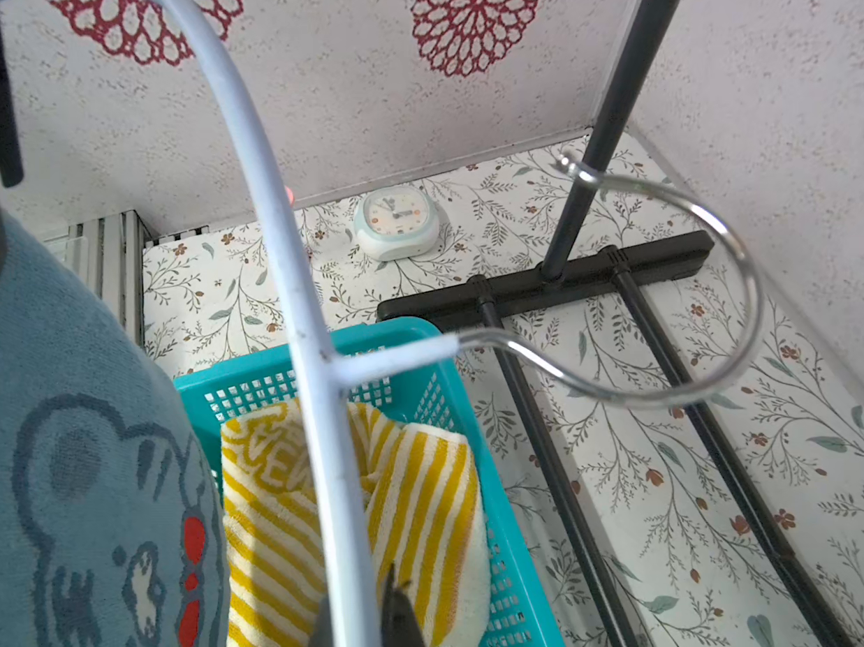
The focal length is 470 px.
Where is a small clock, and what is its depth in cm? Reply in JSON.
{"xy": [395, 222], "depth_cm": 58.8}
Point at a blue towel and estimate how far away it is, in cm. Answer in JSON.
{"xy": [13, 644], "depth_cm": 9.8}
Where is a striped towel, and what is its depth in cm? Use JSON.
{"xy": [418, 472], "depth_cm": 34.5}
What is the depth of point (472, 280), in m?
0.520
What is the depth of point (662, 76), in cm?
64.4
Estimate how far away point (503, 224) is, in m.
0.614
